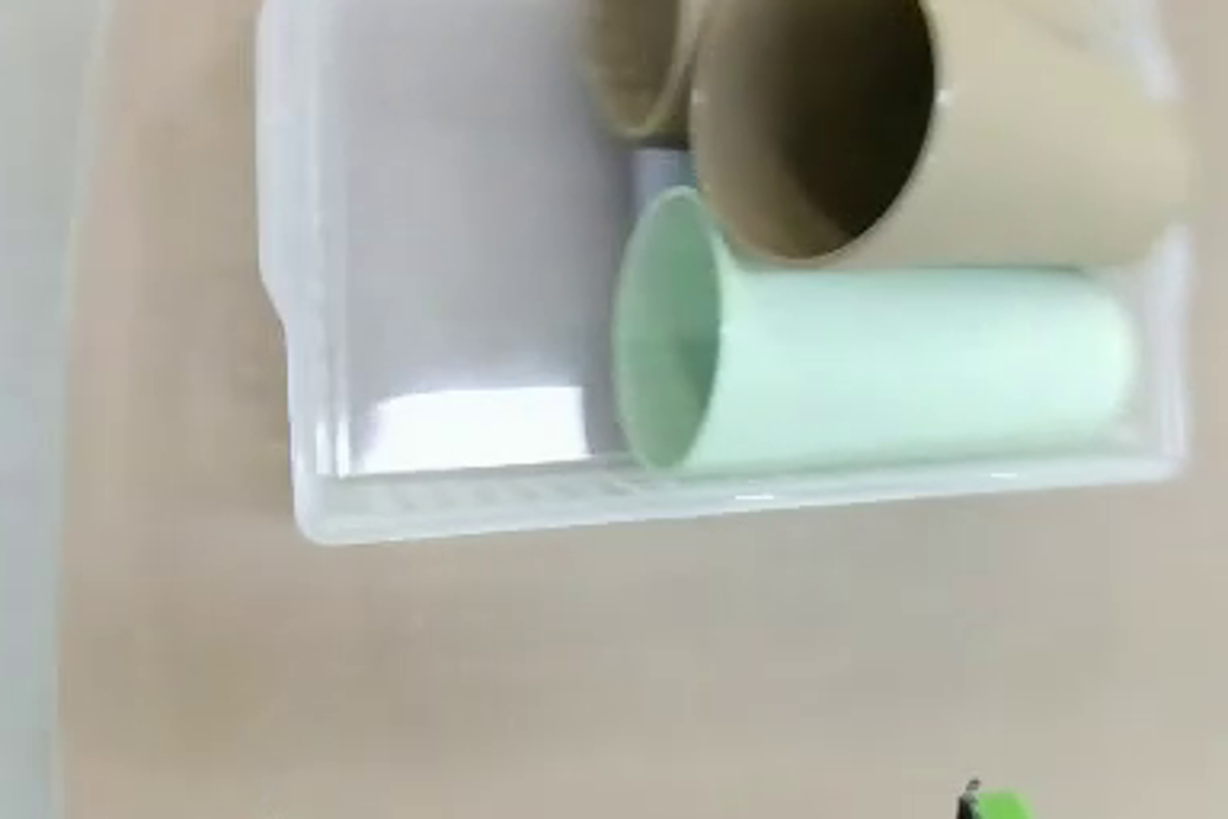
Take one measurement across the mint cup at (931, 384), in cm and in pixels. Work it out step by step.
True size ≈ 16.9 cm
Opposite edges: (615, 317), (1116, 424)
Size in the image = √((1116 - 615)² + (424 - 317)²) = 512 px
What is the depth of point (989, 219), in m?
0.272
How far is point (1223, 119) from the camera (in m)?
0.433
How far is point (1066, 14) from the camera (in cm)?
34.9
